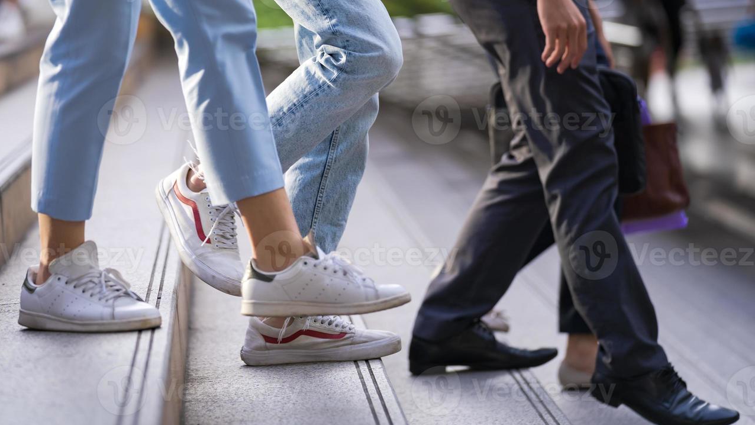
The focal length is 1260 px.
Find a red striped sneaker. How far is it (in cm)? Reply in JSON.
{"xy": [315, 341], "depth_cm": 202.6}
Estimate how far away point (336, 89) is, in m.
1.928
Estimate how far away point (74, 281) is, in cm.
187.3
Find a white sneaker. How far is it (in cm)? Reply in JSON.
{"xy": [316, 289], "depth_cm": 185.9}
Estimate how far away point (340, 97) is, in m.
1.936
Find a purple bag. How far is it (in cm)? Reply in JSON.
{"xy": [655, 222], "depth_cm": 245.5}
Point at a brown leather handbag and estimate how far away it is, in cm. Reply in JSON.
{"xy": [660, 177], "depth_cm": 244.7}
